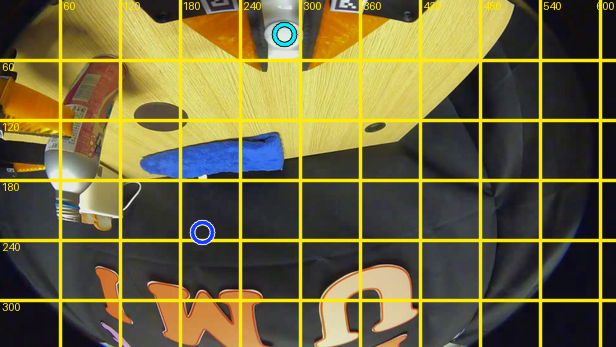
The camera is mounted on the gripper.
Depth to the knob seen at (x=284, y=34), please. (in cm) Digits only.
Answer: 9.6
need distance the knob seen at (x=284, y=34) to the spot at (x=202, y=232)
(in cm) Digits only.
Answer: 56.3
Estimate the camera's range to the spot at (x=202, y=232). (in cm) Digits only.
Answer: 49.5
